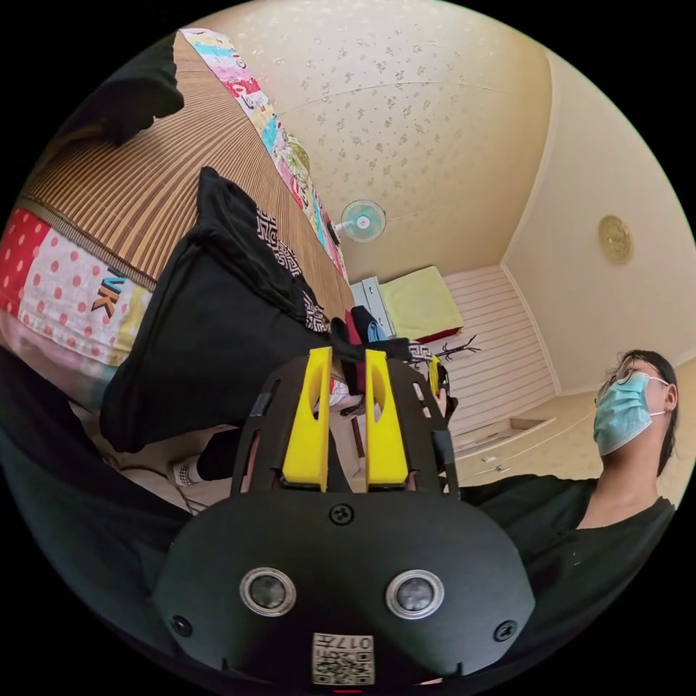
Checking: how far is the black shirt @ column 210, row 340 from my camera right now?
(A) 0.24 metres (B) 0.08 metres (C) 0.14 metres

A

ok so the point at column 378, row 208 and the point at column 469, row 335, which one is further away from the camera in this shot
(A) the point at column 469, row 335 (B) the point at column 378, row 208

A

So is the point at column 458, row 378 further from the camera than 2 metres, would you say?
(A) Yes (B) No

A

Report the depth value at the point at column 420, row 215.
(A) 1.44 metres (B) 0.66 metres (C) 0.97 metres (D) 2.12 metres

D

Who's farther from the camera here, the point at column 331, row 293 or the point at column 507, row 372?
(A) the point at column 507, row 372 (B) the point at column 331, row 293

A

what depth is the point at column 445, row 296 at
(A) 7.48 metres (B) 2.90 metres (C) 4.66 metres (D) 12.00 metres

B

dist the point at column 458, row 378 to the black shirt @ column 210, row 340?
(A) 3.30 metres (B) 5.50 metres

A

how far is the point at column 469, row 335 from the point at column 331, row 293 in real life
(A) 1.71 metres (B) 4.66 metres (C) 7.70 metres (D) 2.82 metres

D

